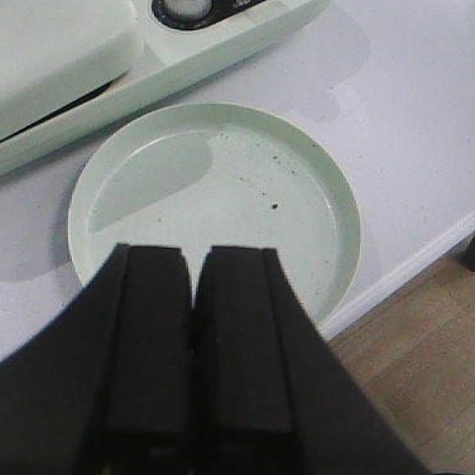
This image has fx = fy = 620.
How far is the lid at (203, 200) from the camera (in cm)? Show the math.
True size ≈ 18.3 cm
Endpoints: (80, 179), (358, 228)
Size in the image = √((358 − 80)² + (228 − 179)²) = 282 px
Depth = focal length × true size ÷ size in the image = 620 × 18.3 ÷ 282 = 40.2 cm
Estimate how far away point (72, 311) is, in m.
0.089
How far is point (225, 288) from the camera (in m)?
0.099
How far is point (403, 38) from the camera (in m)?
0.519
